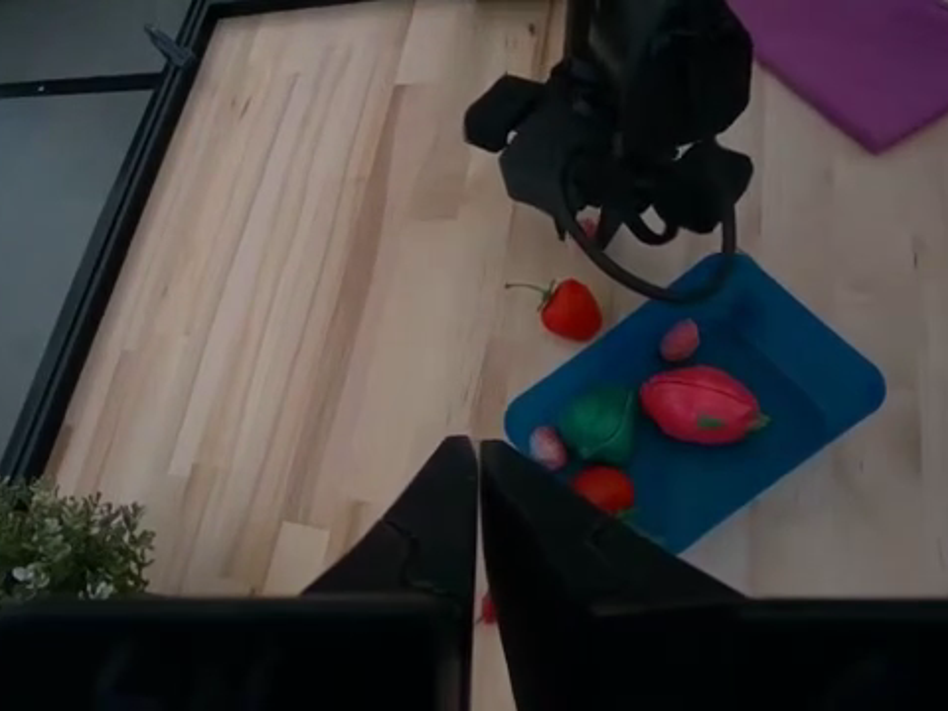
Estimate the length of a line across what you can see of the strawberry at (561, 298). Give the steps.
Real size ≈ 3.7 cm
Opposite edges: (541, 319), (577, 283)
Size in pixels = √((577 - 541)² + (319 - 283)²) = 51 px
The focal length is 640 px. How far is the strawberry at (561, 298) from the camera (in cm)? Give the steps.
Distance from the camera = focal length × real size / size in pixels = 640 × 3.7 / 51 = 46.4 cm
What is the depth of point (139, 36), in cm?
245.1
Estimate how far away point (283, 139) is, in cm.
64.9
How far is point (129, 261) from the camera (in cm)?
64.9
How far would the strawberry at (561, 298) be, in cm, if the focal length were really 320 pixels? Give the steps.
Distance from the camera = focal length × real size / size in pixels = 320 × 3.7 / 51 = 23.2 cm
